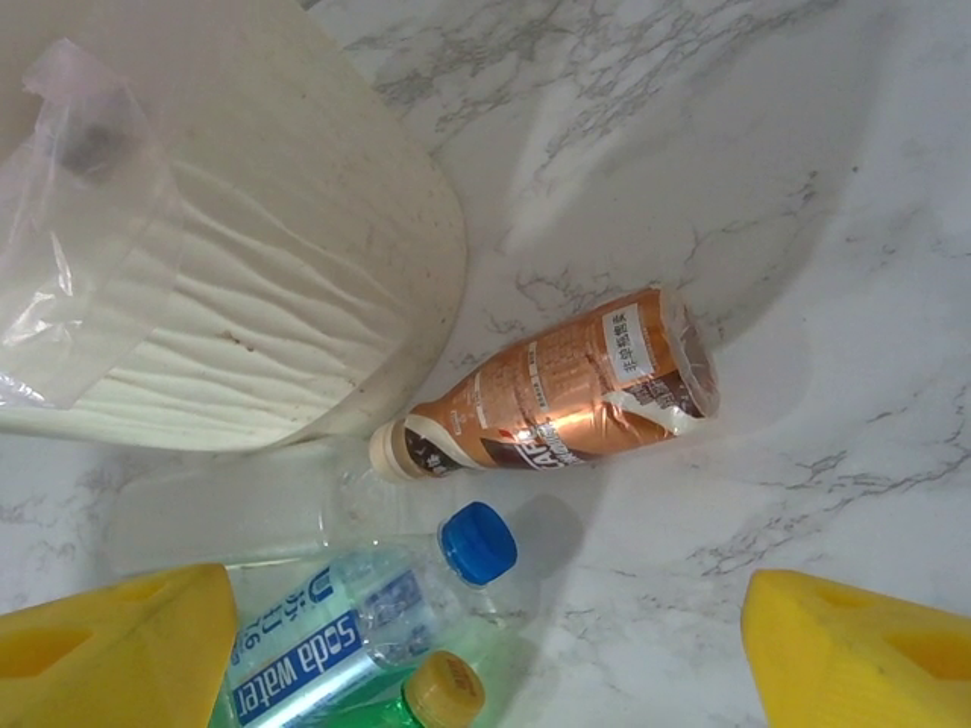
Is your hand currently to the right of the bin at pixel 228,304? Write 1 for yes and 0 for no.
1
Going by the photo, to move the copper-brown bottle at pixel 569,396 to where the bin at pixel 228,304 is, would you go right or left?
left
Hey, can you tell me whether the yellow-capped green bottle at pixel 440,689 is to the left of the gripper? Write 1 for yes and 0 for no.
1
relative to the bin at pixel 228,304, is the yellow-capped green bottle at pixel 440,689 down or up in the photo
down
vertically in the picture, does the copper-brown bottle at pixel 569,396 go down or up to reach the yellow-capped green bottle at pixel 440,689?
down
